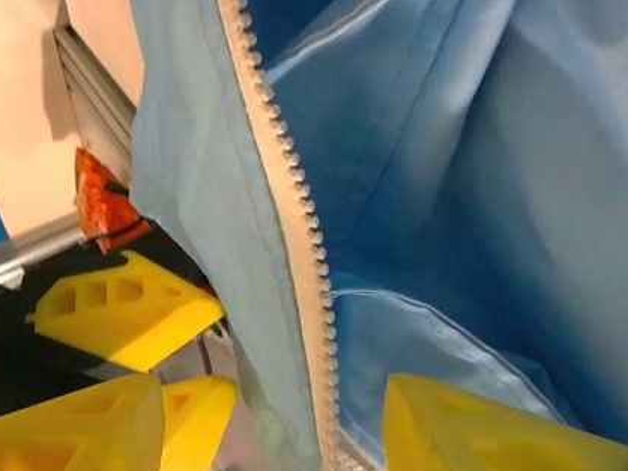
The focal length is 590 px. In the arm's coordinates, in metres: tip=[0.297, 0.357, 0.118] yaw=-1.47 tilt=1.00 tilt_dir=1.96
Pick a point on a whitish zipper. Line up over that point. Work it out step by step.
Whitish zipper: at (317, 277)
Spot straight below the gripper: (622, 187)
Gap right in the picture ≈ -0.022 m
Gap up in the picture ≈ -0.007 m
Picture right, in the arm's axes = (cos(yaw), sin(yaw)) = (cos(-1.47), sin(-1.47)) = (0.101, -0.995)
Picture up, in the arm's axes = (-sin(yaw), cos(yaw)) = (0.995, 0.101)
Move = gap right * picture right + gap up * picture up = -0.022 * (0.101, -0.995) + (-0.007) * (0.995, 0.101) = (-0.009, 0.021) m
Target = tip + move = (0.297, 0.357) + (-0.009, 0.021) = (0.288, 0.378) m
Distance to move = sqrt((-0.009)^2 + 0.021^2) = 0.023 m
Already lined up (within 0.02 m)? 0.023 >= 0.02, so no
